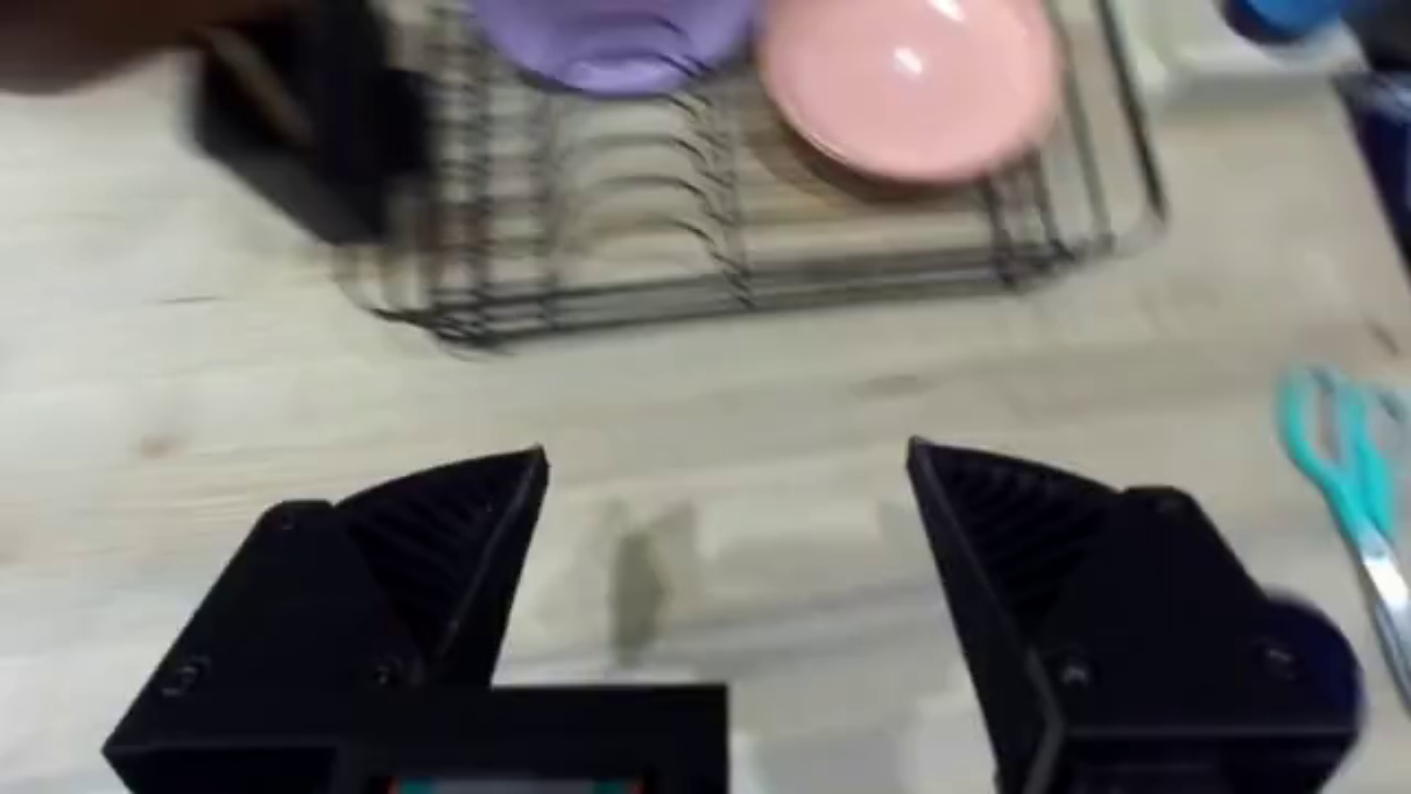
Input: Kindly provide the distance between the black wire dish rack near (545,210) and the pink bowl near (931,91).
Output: That's roughly 247mm.
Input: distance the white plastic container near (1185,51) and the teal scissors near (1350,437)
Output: The distance is about 248mm.
